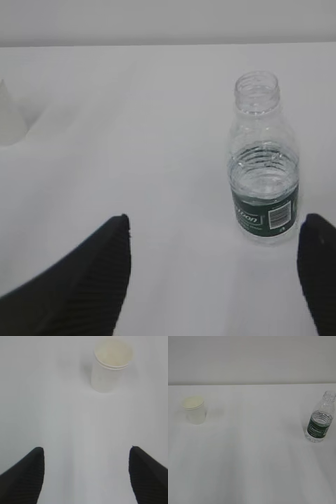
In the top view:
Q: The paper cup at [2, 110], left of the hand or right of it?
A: left
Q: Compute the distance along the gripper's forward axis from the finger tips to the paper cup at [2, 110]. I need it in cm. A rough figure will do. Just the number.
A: 34
